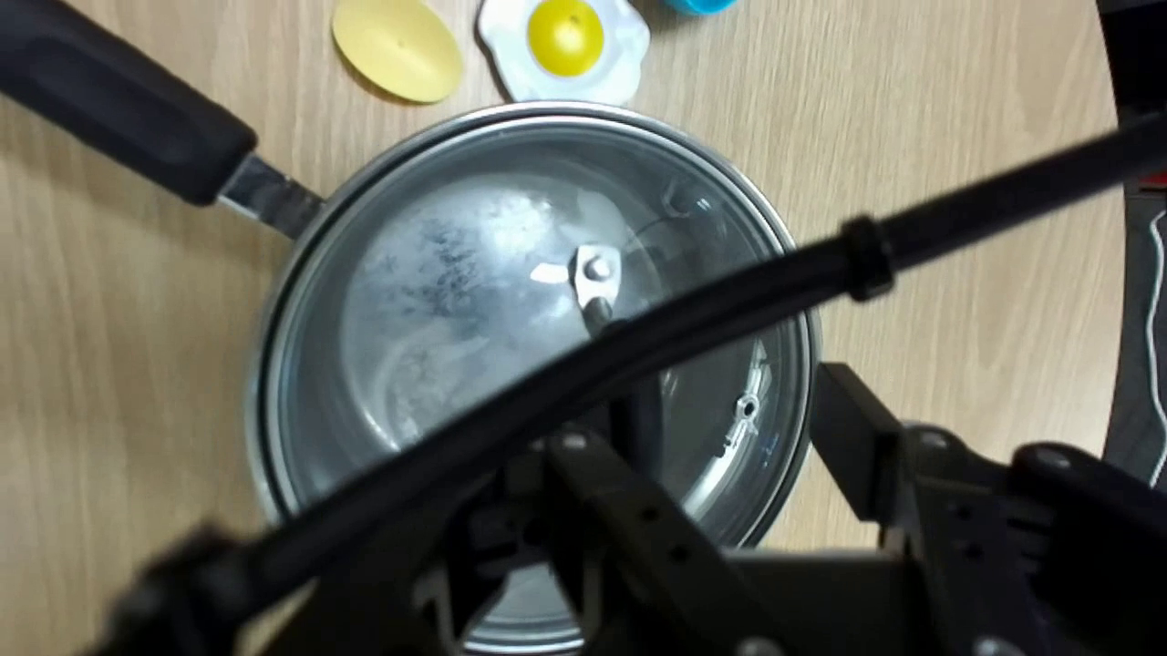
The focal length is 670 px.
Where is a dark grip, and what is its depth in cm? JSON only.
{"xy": [78, 76], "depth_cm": 13.5}
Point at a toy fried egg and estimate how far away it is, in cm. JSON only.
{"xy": [569, 44], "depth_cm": 26.8}
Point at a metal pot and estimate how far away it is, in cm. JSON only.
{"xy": [549, 208], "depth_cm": 27.4}
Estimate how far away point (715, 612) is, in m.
0.076
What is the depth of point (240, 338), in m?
0.259
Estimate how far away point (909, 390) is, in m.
0.368
